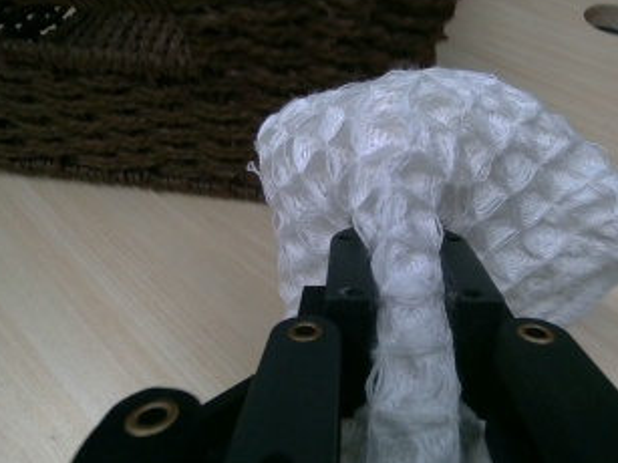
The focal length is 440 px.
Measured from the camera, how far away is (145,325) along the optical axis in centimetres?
18.9

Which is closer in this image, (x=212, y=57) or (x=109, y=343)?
(x=212, y=57)

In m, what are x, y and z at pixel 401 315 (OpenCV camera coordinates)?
(0.017, 0.015, 0.076)

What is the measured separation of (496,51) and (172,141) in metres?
0.228

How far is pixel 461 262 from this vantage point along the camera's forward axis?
0.278 ft

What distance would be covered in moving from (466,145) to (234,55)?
100mm

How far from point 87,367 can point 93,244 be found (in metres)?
0.061

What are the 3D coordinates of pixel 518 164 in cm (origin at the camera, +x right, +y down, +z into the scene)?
(5.0, -1.6, 10.0)

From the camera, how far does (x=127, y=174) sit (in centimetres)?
22.8

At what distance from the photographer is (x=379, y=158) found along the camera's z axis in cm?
9.2

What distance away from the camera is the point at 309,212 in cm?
11.2

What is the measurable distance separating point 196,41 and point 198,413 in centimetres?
13.3

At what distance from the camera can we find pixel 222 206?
0.737 feet

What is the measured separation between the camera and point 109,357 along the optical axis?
182 millimetres

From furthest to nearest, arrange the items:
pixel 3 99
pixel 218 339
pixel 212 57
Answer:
pixel 3 99
pixel 218 339
pixel 212 57

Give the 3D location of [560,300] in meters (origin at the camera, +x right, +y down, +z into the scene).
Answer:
(0.067, 0.018, 0.109)

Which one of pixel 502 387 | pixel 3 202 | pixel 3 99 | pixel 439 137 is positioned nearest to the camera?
pixel 502 387

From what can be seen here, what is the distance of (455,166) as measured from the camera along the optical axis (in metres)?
0.093

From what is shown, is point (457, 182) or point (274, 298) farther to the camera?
point (274, 298)

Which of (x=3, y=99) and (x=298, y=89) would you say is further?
(x=3, y=99)

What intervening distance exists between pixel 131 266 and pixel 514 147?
0.172 m

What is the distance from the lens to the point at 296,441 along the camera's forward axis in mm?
49

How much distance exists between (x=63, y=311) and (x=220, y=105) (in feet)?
0.361
